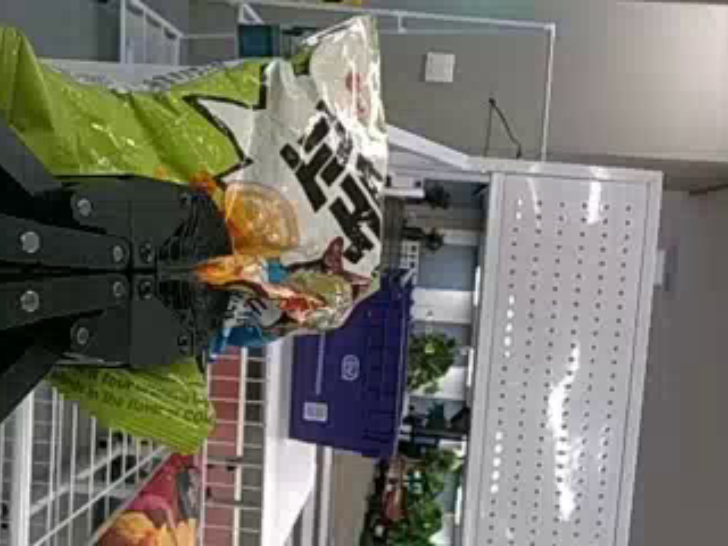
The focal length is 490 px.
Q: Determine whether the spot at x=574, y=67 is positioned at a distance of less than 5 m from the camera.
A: yes
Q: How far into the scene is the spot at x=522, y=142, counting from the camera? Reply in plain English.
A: It's about 2.10 m away.
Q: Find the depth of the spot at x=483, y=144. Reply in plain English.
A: Close to 2.14 m.
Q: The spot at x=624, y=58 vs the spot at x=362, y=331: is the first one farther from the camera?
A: yes
